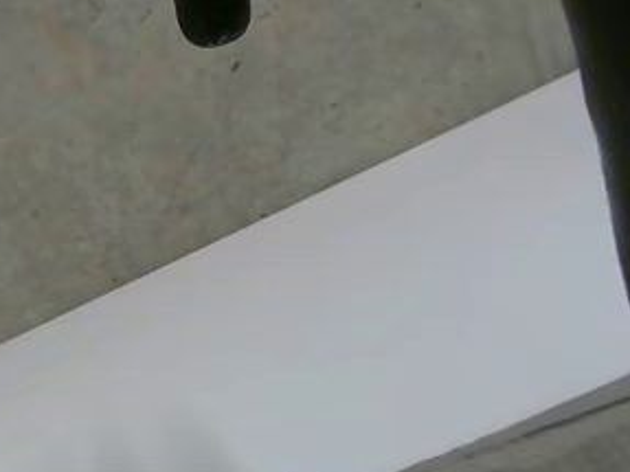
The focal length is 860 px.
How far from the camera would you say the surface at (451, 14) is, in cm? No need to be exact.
Around 60cm.
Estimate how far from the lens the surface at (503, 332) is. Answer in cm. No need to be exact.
Around 36cm.
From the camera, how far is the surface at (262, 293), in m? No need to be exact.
Around 0.47m.
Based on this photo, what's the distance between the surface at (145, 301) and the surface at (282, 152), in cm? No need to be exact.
Around 14cm.
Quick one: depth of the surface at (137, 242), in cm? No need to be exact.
Around 56cm.
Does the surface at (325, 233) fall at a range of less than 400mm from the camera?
No.
